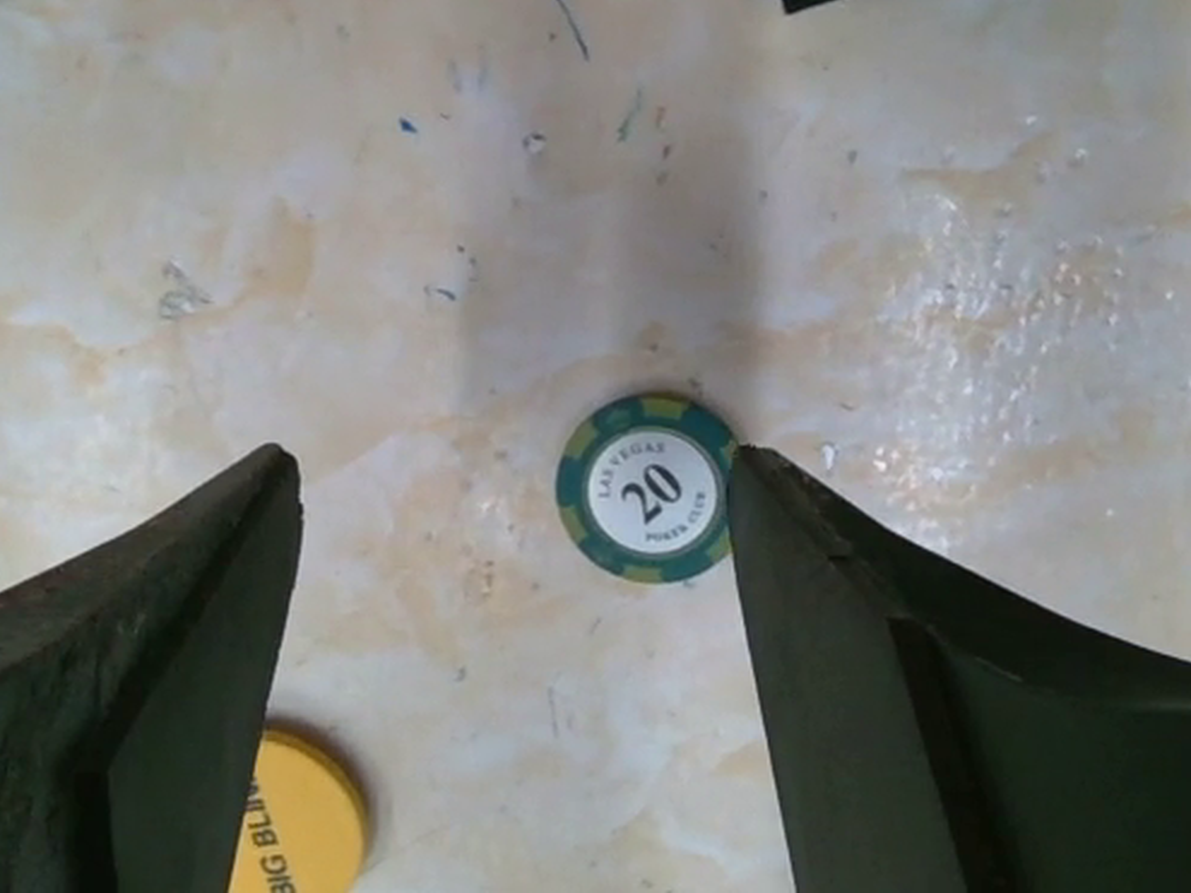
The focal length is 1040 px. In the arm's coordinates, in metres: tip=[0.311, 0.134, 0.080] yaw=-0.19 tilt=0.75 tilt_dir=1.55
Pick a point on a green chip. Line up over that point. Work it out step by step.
Green chip: at (641, 477)
Where the gripper would land: (574, 382)
Offset right in the picture ≈ 0.014 m
Offset up in the picture ≈ -0.019 m
Picture right, in the arm's axes = (cos(yaw), sin(yaw)) = (cos(-0.19), sin(-0.19)) = (0.982, -0.189)
Picture up, in the arm's axes = (-sin(yaw), cos(yaw)) = (0.189, 0.982)
Move = offset right × picture right + offset up × picture up = 0.014 × (0.982, -0.189) + (-0.019) × (0.189, 0.982) = (0.010, -0.021) m
Target = tip + move = (0.311, 0.134) + (0.010, -0.021) = (0.321, 0.113) m
Distance to move = √(0.010² + (-0.021)²) = 0.023 m
Lined up already (within 0.02 m)? 0.023 ≥ 0.02, so no
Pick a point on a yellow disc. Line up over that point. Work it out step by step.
Yellow disc: at (301, 850)
Where the gripper would land: (574, 382)
Offset right in the picture ≈ -0.060 m
Offset up in the picture ≈ -0.109 m
Picture right, in the arm's axes = (cos(yaw), sin(yaw)) = (cos(-0.19), sin(-0.19)) = (0.982, -0.189)
Picture up, in the arm's axes = (-sin(yaw), cos(yaw)) = (0.189, 0.982)
Move = offset right × picture right + offset up × picture up = -0.060 × (0.982, -0.189) + (-0.109) × (0.189, 0.982) = (-0.080, -0.096) m
Target = tip + move = (0.311, 0.134) + (-0.080, -0.096) = (0.231, 0.038) m
Distance to move = √((-0.080)² + (-0.096)²) = 0.125 m
Lined up already (within 0.02 m)? 0.125 ≥ 0.02, so no
